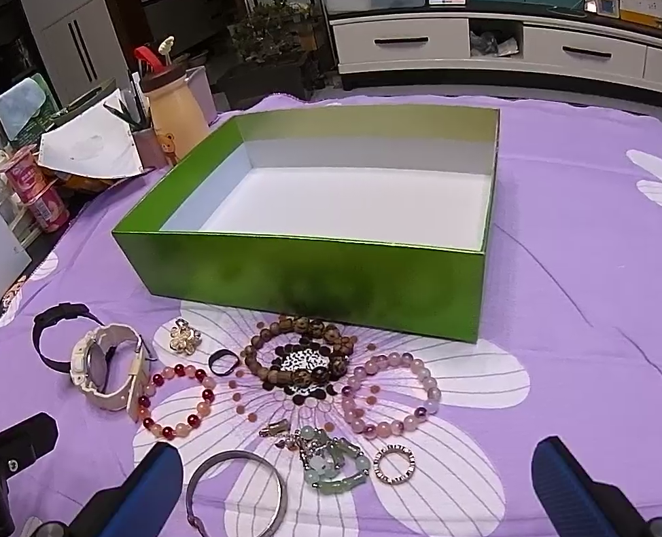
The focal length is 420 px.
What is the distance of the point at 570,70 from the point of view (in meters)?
1.501

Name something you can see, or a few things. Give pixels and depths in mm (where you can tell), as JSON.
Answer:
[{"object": "open green box", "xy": [311, 280], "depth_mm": 257}, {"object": "brown bead bracelet", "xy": [296, 350]}, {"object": "small ring", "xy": [394, 464]}, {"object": "pink bead bracelet", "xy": [392, 389]}, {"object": "red bead bracelet", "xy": [175, 394]}, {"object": "jade charm", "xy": [327, 460], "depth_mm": 203}]

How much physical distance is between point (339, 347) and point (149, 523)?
0.182 metres

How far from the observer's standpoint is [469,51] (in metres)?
1.597

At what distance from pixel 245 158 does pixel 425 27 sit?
153.5 cm

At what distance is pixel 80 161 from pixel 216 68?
9.824 ft

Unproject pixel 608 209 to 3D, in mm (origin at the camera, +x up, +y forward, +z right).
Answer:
(62, 318, 250)

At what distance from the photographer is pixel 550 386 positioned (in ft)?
0.697

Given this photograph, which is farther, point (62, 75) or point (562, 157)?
point (62, 75)

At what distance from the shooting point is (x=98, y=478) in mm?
224

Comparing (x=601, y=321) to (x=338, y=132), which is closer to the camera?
(x=601, y=321)

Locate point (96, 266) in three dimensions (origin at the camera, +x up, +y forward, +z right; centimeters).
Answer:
(1.0, 40.7, -25.6)

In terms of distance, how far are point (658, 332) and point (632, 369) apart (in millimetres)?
43

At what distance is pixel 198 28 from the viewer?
310.8 cm

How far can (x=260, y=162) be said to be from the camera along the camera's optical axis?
0.464 meters

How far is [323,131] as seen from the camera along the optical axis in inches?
16.08

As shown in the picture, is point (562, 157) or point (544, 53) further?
point (544, 53)

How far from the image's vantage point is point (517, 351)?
0.236m
